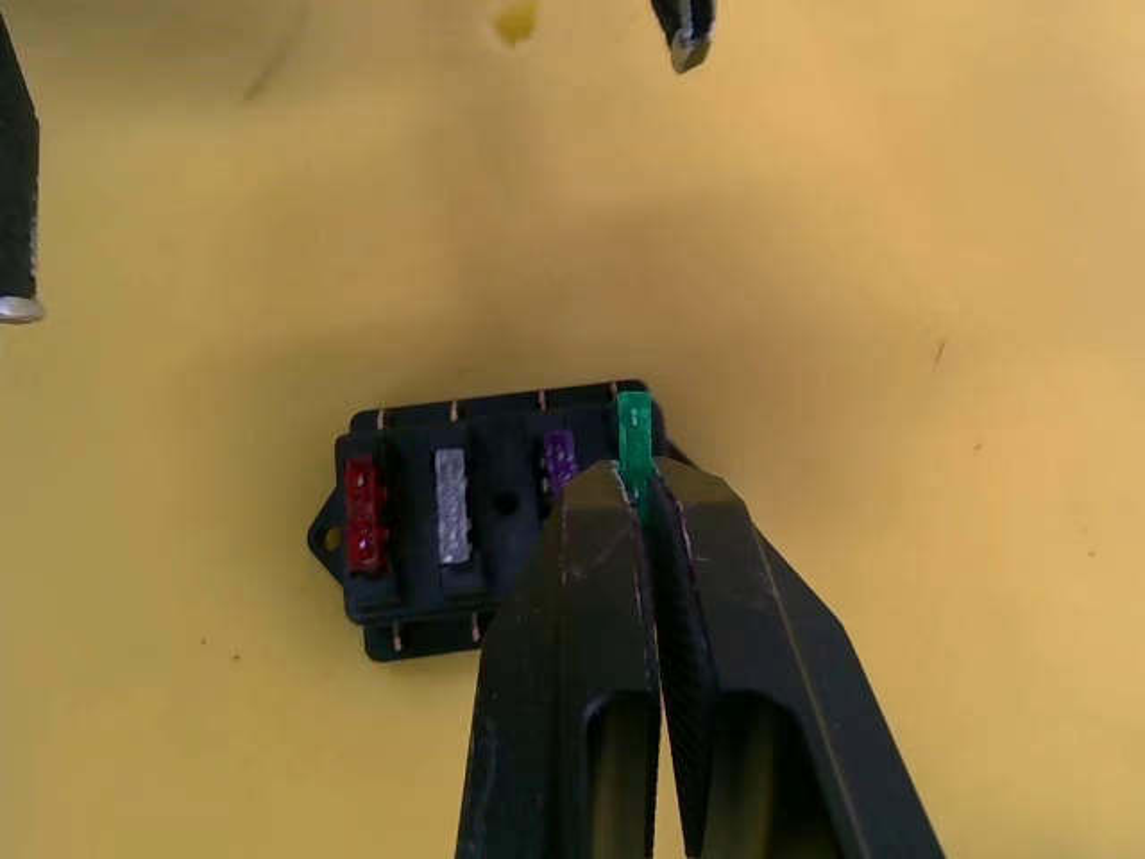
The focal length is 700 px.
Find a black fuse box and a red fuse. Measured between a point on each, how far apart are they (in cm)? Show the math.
Black fuse box: pixel (426, 527), depth ≈ 12.9 cm
Red fuse: pixel (367, 535), depth ≈ 12.3 cm
Offset across the image ≈ 0.9 cm
Depth offset = 12.9 - 12.3 = 0.6 cm
Total distance = √(offset across the image² + depth offset²) = √(0.9² + 0.6²) = 1.1 cm
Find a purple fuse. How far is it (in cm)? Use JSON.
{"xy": [559, 455], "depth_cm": 13.0}
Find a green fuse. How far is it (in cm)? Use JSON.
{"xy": [634, 403], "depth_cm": 10.4}
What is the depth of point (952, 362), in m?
0.157
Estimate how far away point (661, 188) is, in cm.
16.5
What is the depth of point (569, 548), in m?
0.070
